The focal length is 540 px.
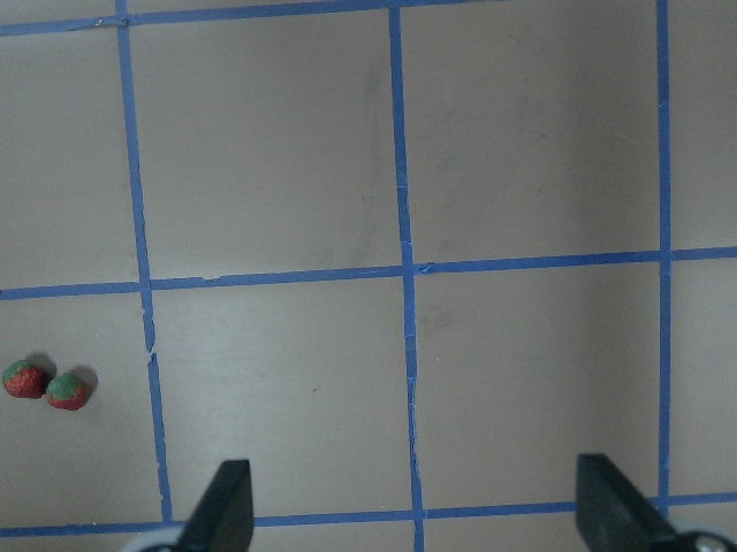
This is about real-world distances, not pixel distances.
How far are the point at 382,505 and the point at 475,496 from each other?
3.49 inches

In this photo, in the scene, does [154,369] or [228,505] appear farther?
[154,369]

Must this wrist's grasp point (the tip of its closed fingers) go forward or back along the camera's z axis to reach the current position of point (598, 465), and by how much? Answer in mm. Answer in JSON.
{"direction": "back", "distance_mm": 24}

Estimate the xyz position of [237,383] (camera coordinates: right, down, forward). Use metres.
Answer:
(-0.125, 0.100, 0.504)

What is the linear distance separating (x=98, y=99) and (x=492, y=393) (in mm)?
451

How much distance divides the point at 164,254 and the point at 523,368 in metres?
0.350

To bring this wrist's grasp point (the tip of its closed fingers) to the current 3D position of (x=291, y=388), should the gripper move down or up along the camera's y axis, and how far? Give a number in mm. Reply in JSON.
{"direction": "down", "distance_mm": 46}

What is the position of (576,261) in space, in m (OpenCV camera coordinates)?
(0.189, -0.015, 0.490)

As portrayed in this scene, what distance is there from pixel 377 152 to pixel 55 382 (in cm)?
35.8

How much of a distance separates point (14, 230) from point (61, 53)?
6.59 inches

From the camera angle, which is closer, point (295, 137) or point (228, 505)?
point (228, 505)

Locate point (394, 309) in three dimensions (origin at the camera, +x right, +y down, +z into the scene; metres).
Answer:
(0.023, 0.030, 0.496)

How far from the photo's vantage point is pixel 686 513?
511mm

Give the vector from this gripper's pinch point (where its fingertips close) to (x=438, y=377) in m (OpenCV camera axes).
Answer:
(0.052, 0.036, 0.341)

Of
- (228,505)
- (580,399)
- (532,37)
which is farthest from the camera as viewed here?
(580,399)

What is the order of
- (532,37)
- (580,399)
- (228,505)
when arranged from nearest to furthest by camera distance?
(228,505)
(532,37)
(580,399)

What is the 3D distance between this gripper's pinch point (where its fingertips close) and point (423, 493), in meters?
0.384

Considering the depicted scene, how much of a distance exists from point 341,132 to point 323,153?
0.025 meters

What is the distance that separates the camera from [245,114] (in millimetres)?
481

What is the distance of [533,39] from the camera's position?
1.548 feet

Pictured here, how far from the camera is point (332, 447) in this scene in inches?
20.04

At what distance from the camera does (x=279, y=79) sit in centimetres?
47.8

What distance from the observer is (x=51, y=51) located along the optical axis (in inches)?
18.81

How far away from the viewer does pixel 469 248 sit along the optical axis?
0.491m

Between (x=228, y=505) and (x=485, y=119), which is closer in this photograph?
(x=228, y=505)

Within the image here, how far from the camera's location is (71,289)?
0.497 metres

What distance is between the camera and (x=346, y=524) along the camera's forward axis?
516mm
